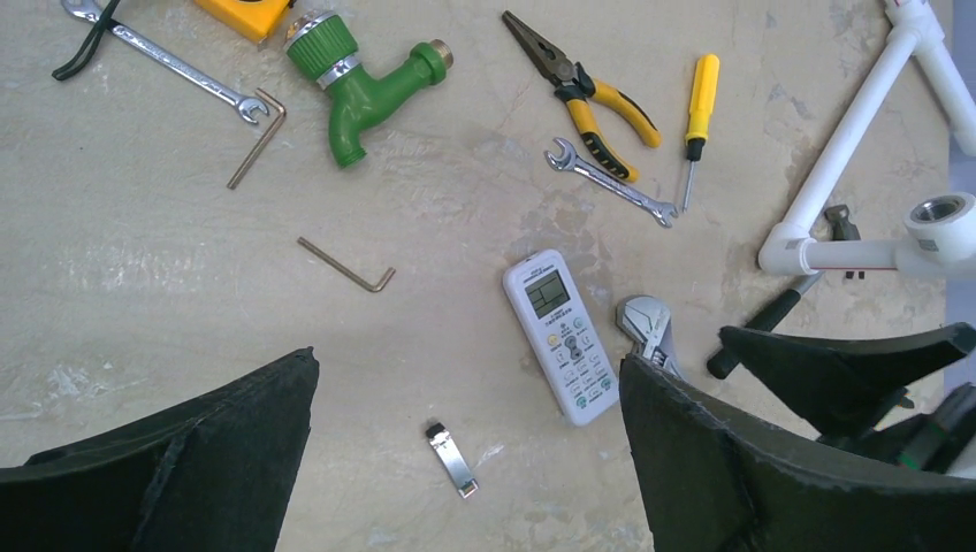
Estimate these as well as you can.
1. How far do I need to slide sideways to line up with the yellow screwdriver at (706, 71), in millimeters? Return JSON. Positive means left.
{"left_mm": -195}
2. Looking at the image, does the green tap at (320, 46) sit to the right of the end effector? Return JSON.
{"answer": false}
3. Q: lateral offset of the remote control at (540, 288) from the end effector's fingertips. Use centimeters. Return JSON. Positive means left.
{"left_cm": -4.1}
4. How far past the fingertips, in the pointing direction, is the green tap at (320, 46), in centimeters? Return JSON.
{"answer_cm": 20.7}
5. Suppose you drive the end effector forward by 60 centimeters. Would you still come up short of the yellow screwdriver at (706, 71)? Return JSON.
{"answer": false}
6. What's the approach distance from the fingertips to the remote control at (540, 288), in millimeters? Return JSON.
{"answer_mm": 154}
